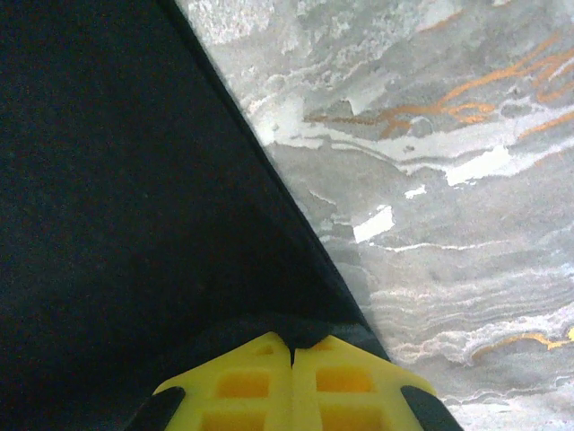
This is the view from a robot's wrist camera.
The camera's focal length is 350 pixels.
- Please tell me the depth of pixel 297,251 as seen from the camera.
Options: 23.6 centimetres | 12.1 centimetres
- 12.1 centimetres
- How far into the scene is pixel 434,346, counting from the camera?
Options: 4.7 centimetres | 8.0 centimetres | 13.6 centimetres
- 13.6 centimetres
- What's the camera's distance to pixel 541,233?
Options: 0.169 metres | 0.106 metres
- 0.106 metres
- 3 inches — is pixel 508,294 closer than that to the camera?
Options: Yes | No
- No
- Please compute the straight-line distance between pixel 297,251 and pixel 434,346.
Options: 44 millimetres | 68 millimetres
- 68 millimetres
